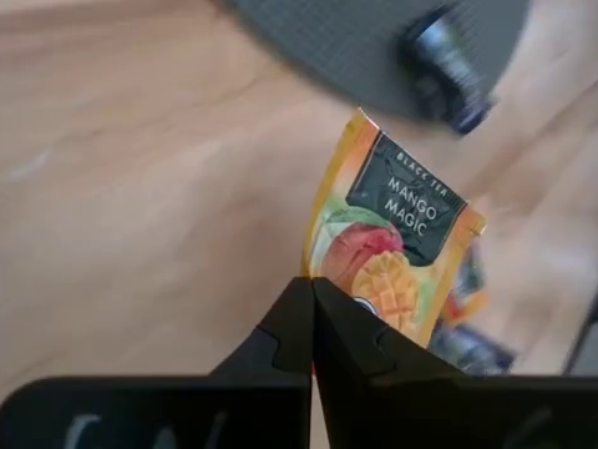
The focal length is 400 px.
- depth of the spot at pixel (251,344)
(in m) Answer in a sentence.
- The camera is separated from the spot at pixel (251,344) by 0.068 m.
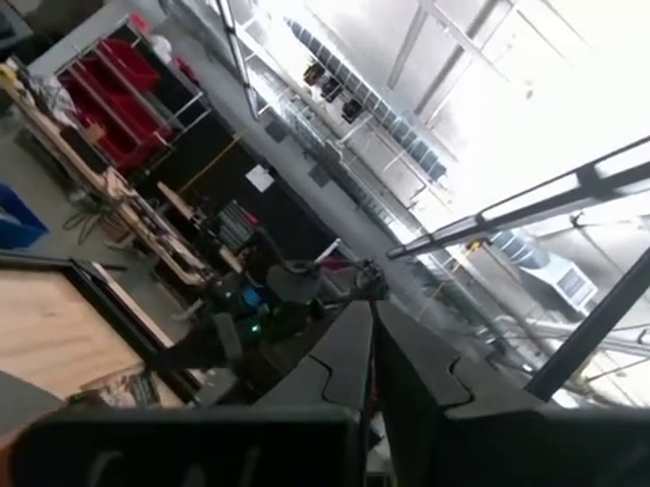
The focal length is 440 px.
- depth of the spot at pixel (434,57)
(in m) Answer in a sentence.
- The camera is separated from the spot at pixel (434,57) by 3.334 m.
